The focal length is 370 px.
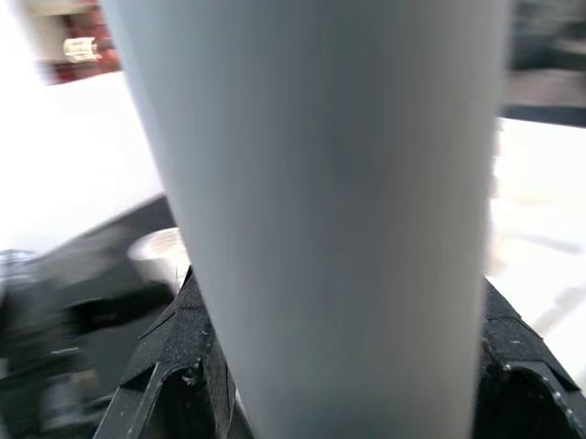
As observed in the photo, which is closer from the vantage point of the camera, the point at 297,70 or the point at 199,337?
the point at 297,70

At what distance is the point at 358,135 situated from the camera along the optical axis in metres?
0.047

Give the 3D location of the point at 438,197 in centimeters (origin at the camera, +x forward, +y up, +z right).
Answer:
(5.1, 0.3, 2.0)

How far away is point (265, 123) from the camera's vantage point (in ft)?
0.154

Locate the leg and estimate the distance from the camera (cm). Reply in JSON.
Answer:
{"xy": [320, 200], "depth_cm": 5.0}

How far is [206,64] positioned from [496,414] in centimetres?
7.2

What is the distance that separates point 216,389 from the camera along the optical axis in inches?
2.56

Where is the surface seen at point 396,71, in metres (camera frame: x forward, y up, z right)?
(0.044, 0.017, 0.012)

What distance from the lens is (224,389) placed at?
6.8cm

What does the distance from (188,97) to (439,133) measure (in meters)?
0.033

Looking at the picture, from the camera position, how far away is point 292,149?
4.8cm

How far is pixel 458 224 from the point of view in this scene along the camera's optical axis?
0.180 feet

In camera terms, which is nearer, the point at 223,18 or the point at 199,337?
the point at 223,18

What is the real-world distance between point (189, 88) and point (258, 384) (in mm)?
49

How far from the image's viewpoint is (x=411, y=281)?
0.183 ft

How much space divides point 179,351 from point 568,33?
3.672ft

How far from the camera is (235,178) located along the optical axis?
0.051 m
